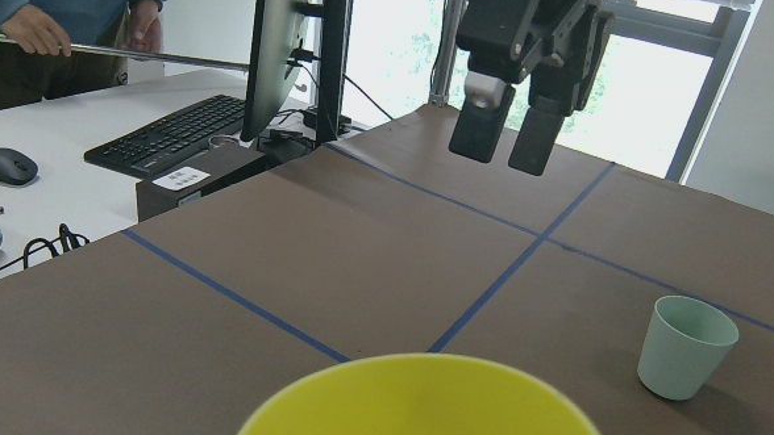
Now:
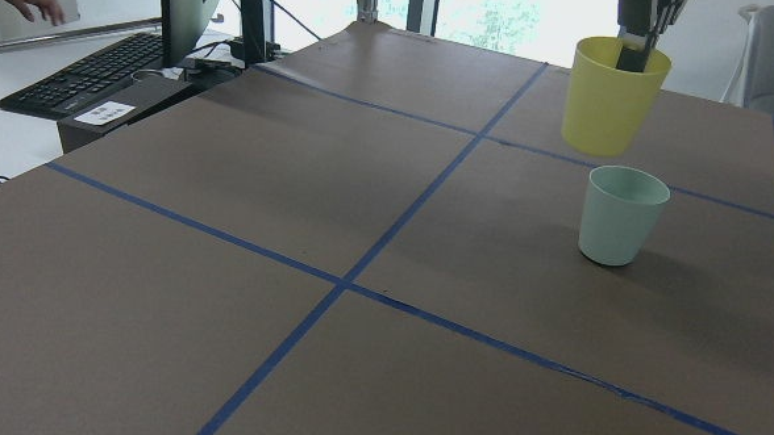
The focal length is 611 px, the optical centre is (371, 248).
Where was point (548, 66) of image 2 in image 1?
[615, 166]
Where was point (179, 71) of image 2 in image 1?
[254, 140]
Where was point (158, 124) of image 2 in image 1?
[230, 197]
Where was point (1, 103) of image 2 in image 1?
[87, 155]
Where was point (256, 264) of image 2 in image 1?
[310, 359]
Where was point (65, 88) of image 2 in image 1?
[145, 146]
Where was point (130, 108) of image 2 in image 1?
[205, 175]
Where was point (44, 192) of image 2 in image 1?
[118, 260]
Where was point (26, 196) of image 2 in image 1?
[102, 263]
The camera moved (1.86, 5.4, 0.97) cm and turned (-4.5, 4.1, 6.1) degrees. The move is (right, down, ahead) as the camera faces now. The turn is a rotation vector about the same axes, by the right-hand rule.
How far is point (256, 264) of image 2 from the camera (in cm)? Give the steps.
Match in image 1: (310, 359)
Lens distortion: small
Without the rotation = (310, 359) rotated by (4.5, -4.1, -6.1) degrees = (276, 319)
Parallax in y = 319 - 264 = 55 px
Pixels from centre = 319 - 248 = 71 px
Depth = (focal length · move down - pixels from centre · move ahead) / parallax = (611 · 5.4 - 71 · 0.97) / 55 = (3299.4 - 68.87) / 55 = 3230.53 / 55 = 58.7 cm
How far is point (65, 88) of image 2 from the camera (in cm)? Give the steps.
Match in image 1: (145, 146)
Lens distortion: small
Without the rotation = (145, 146) rotated by (4.5, -4.1, -6.1) degrees = (77, 120)
Parallax in y = 120 - 88 = 32 px
Pixels from centre = 120 - 248 = -128 px
Depth = (focal length · move down - pixels from centre · move ahead) / parallax = (611 · 5.4 - (-128) · 0.97) / 32 = (3299.4 - (-124.16)) / 32 = 3423.56 / 32 = 107.0 cm
